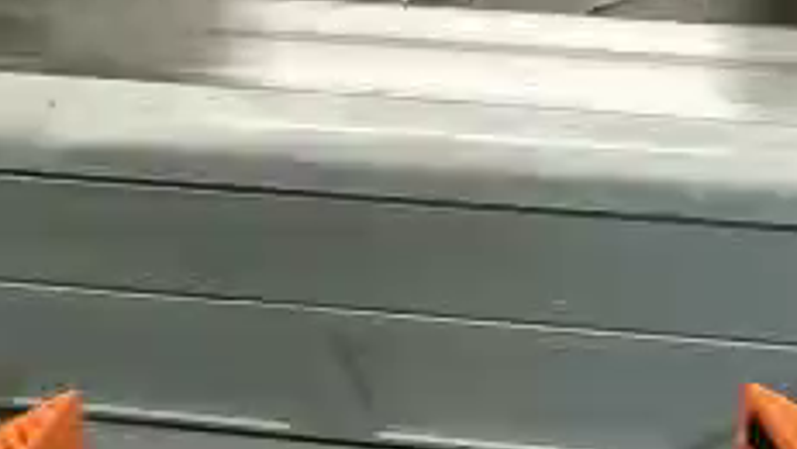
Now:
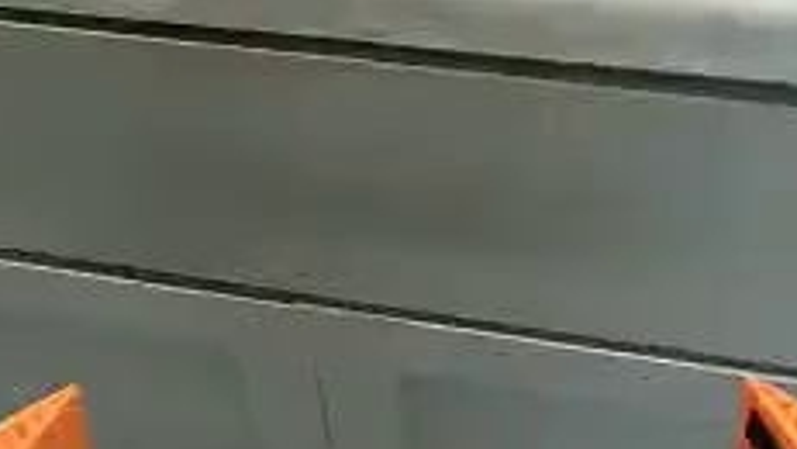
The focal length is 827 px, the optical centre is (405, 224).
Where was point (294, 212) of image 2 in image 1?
[210, 262]
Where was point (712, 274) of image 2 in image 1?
[571, 291]
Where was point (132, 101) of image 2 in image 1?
[44, 212]
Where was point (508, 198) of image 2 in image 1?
[392, 258]
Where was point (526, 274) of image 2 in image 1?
[418, 290]
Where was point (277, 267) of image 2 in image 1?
[205, 286]
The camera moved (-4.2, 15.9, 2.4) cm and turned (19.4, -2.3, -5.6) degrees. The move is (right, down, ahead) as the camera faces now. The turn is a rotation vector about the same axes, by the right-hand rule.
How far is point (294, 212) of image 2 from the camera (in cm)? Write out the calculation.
Same point in image 1: (210, 262)
Lens distortion: small
Without the rotation = (210, 262) rotated by (-19.4, 2.3, 5.6) degrees = (215, 537)
Parallax in y = 537 - 212 = 325 px
Pixels from centre = 537 - 224 = 313 px
Depth = (focal length * move down - pixels from centre * move ahead) / parallax = (827 * 15.9 - 313 * 2.4) / 325 = (13149.3 - 751.2) / 325 = 12398.1 / 325 = 38.1 cm
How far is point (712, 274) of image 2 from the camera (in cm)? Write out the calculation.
Same point in image 1: (571, 291)
Lens distortion: small
Without the rotation = (571, 291) rotated by (-19.4, 2.3, 5.6) degrees = (601, 615)
Parallax in y = 615 - 274 = 341 px
Pixels from centre = 615 - 224 = 391 px
Depth = (focal length * move down - pixels from centre * move ahead) / parallax = (827 * 15.9 - 391 * 2.4) / 341 = (13149.3 - 938.4) / 341 = 12210.9 / 341 = 35.8 cm
